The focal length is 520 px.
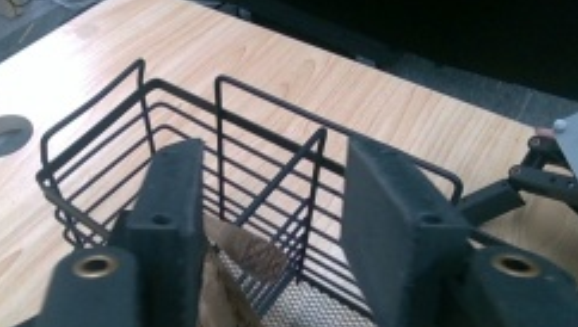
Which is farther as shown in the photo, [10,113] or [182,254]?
[10,113]

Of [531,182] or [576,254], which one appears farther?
[576,254]

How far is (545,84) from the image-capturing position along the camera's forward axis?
1156 millimetres

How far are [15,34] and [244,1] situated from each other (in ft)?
2.358

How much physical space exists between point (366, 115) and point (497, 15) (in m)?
0.805

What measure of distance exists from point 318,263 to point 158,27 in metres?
0.314

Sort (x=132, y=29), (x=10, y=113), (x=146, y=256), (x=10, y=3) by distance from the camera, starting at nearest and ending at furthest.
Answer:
(x=146, y=256), (x=10, y=113), (x=132, y=29), (x=10, y=3)

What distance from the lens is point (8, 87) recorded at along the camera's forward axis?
439mm

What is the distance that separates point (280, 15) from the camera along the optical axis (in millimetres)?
1428

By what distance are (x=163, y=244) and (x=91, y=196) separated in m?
0.317

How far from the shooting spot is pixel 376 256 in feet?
0.302

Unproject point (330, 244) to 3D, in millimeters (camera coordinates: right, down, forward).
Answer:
(26, 54, 350)

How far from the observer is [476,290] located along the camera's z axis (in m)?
0.070

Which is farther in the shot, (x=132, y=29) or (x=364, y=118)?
(x=132, y=29)

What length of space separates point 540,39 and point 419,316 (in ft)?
3.790

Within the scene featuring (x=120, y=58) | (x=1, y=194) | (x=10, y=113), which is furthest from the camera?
(x=120, y=58)

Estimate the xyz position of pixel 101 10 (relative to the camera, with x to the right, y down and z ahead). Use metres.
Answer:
(-0.201, -0.164, 0.530)

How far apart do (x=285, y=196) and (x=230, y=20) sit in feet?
0.786

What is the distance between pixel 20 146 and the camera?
391 millimetres

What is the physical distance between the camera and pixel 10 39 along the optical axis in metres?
1.478

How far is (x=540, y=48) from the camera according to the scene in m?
1.110

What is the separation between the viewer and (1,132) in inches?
15.77

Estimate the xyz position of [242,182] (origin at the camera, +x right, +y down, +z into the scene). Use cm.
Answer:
(-3.6, 1.4, 38.2)
